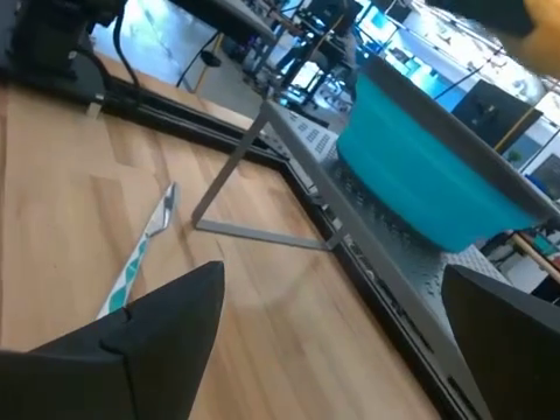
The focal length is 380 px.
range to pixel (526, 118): 2.470 m.
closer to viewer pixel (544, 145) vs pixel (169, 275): Pixel (169, 275).
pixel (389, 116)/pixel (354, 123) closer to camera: Pixel (389, 116).
